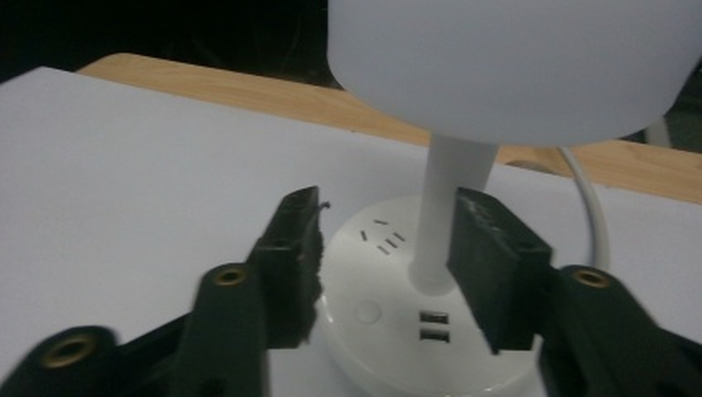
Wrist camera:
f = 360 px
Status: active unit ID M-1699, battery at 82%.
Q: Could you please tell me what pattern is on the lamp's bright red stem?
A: The stem is white and plain.
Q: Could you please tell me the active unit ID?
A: The active unit ID is M-1699.
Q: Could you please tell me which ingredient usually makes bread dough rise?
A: Yeast
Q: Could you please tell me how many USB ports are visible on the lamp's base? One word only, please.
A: Two
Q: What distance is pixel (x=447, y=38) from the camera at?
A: Roughly 6.7 cm
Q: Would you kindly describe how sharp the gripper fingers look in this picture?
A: Somewhat blurry, out of focus
